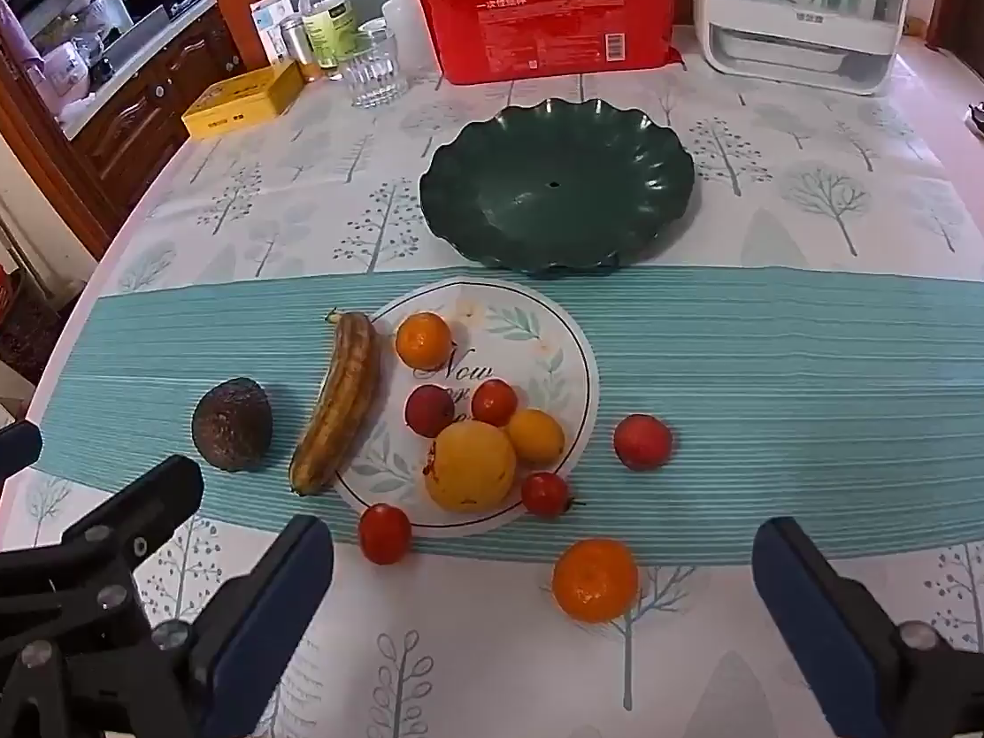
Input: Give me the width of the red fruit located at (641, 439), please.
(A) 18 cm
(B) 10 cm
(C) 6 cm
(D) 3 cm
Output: (D)
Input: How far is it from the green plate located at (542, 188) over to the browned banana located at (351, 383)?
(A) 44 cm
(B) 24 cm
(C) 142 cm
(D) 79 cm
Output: (B)
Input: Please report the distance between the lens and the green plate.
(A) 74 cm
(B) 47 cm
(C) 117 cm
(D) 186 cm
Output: (B)
